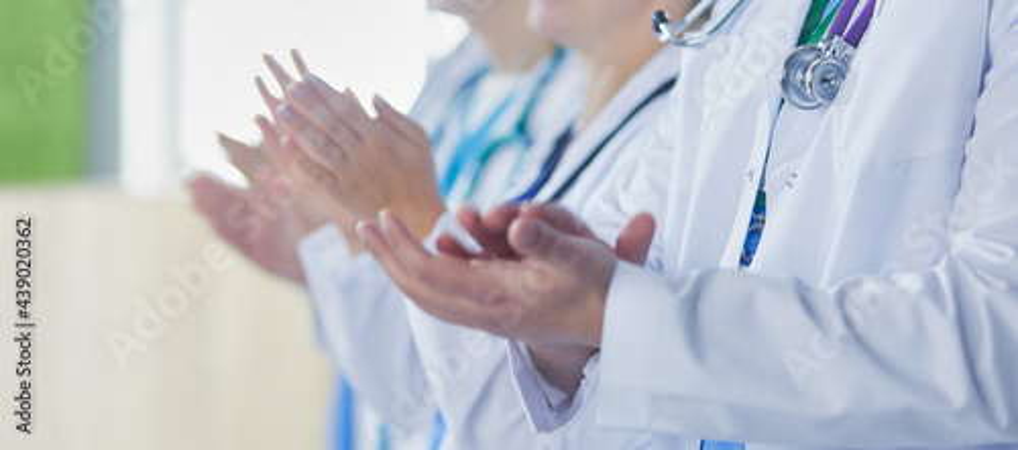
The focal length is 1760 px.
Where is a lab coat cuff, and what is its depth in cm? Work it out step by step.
Position in the image: (630, 345)
Endpoints: (619, 426), (640, 267)
Apparent size = sqrt((640 - 619)^2 + (426 - 267)^2) = 160 px
Real size: about 11.5 cm
Distance from the camera = focal length * real size / apparent size = 1760 * 11.5 / 160 = 126.5 cm
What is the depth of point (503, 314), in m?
1.23
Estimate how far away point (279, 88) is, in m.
1.70
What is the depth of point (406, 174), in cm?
172.3
